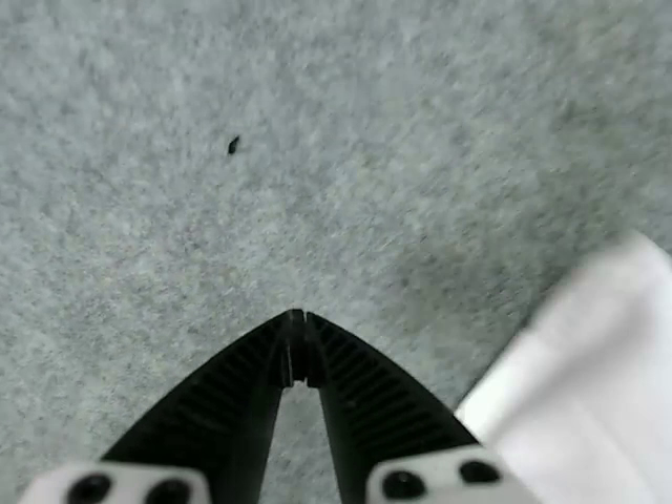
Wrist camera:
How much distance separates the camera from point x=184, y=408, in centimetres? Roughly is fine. 9
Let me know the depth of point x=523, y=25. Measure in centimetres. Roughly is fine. 17
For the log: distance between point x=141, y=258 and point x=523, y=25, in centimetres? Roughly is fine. 17
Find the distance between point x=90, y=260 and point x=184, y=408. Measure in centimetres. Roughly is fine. 12
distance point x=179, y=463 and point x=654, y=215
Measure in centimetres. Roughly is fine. 19
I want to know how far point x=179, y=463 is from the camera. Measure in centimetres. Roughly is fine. 8
